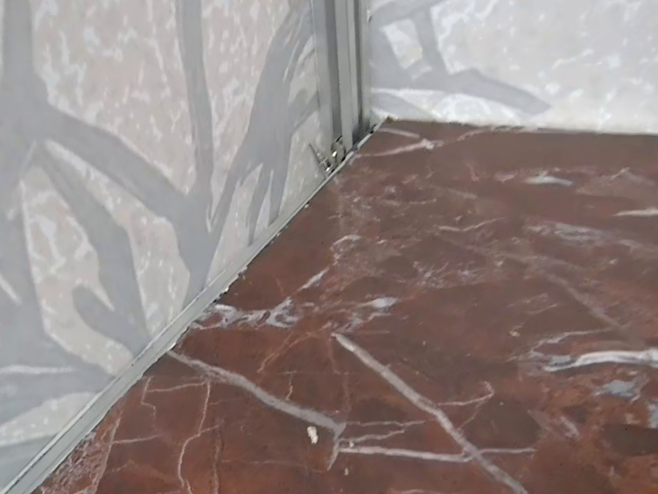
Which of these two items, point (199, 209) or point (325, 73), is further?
point (325, 73)

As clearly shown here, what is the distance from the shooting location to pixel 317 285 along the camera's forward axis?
1.173ft

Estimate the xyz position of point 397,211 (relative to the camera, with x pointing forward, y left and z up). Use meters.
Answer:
(0.412, -0.039, 0.019)

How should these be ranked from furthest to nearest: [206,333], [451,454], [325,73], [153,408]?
[325,73]
[206,333]
[153,408]
[451,454]

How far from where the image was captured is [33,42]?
268 millimetres

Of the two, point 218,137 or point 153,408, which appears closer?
point 153,408

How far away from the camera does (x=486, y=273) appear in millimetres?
342

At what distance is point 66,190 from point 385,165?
0.251 m

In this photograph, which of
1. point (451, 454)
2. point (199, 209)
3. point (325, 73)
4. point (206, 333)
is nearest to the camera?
point (451, 454)

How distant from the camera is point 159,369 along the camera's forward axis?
31.4 centimetres

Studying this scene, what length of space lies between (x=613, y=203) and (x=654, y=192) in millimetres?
22

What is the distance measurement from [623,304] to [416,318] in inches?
3.50

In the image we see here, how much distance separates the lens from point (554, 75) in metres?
0.479

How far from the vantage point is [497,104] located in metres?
0.500

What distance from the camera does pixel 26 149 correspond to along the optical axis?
26.5 cm

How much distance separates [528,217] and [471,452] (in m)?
0.170

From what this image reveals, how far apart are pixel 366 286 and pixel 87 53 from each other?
189 millimetres

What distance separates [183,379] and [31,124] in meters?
0.143

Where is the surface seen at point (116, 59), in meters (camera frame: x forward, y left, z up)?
(0.312, 0.113, 0.093)

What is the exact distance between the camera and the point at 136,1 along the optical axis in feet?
1.053

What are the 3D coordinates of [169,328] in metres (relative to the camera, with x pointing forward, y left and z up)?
(0.342, 0.096, -0.045)

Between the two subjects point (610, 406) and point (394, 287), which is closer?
point (610, 406)

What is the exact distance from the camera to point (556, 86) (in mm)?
481
